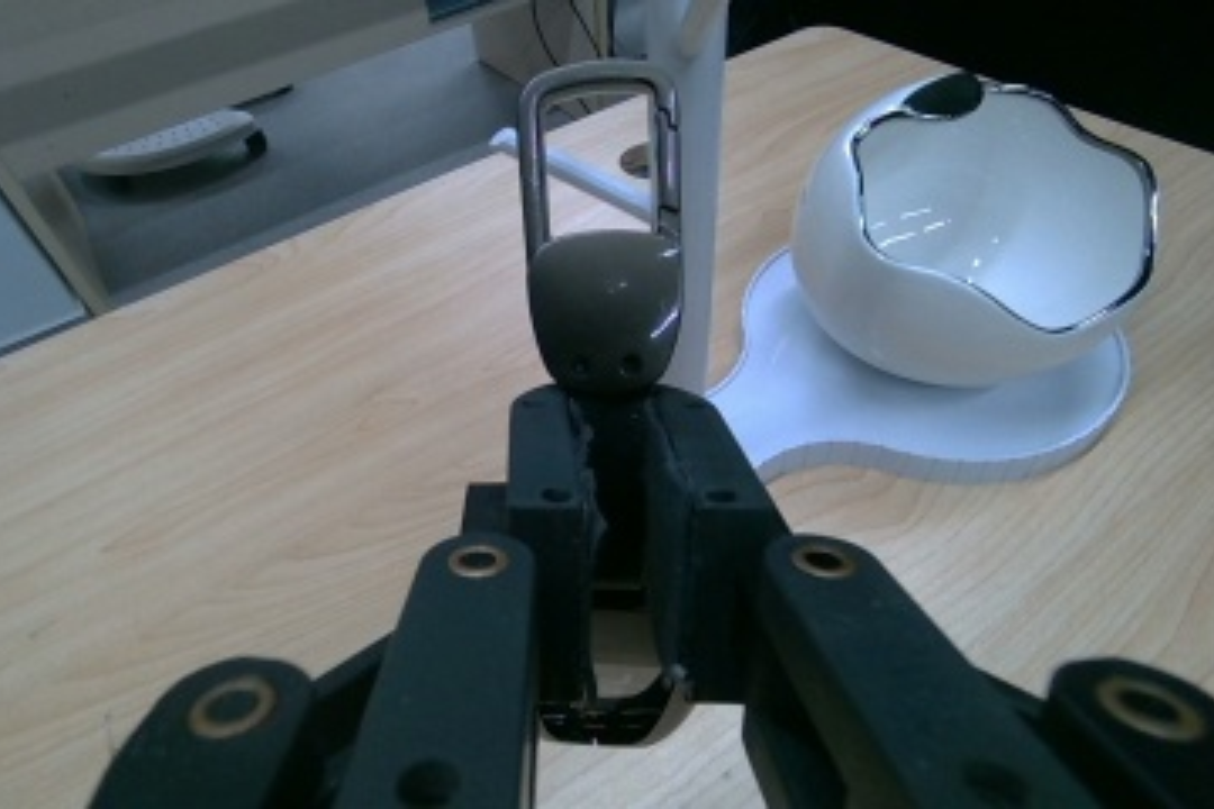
toward the small metal carabiner keychain, the camera-relative depth direction for the bowl at pixel (976,227): closer
The side of the image the bowl at pixel (976,227) must move toward to reach the small metal carabiner keychain is the left.
